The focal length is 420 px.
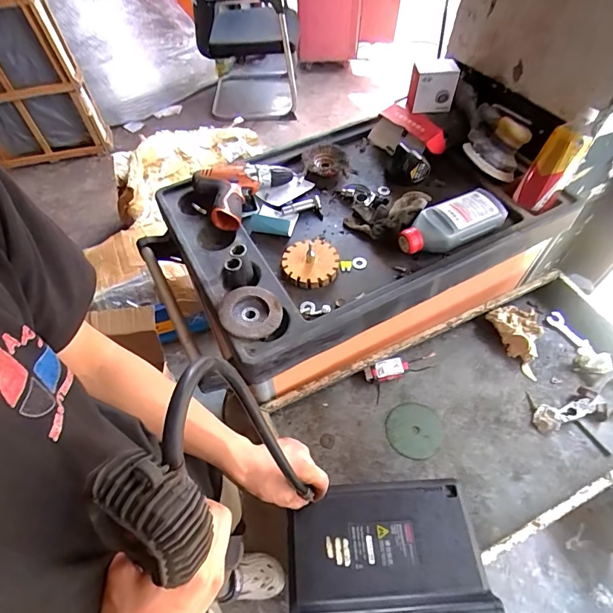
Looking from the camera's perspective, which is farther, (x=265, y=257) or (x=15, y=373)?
(x=265, y=257)

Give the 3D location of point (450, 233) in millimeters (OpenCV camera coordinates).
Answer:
(213, -107, 618)

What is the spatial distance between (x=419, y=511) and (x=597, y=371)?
39.7 cm

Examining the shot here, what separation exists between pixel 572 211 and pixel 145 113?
228.1 cm

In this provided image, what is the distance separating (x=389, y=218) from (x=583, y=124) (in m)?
0.290

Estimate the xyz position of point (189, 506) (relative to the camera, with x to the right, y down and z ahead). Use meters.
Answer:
(-0.068, 0.116, 0.243)

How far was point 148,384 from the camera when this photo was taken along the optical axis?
457mm

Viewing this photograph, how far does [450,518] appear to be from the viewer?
1.823 ft

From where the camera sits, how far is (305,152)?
0.768m

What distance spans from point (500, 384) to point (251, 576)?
81.5cm

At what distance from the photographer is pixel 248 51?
7.035ft

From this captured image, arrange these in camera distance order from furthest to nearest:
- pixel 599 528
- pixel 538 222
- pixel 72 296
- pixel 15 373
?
pixel 599 528 → pixel 538 222 → pixel 72 296 → pixel 15 373

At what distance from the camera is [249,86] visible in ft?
7.639

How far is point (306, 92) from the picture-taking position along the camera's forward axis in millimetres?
2478

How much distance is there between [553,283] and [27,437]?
82.3 centimetres

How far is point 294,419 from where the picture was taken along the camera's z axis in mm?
703

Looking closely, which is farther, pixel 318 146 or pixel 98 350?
pixel 318 146

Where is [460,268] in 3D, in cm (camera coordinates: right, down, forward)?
(23.2, -5.6, 62.6)

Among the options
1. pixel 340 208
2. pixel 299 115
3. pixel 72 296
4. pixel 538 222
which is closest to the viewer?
pixel 72 296

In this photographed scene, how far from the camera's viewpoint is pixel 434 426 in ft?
2.257

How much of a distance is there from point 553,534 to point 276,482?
1006 mm

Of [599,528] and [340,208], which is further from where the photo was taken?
[599,528]

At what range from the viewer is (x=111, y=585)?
0.960 ft
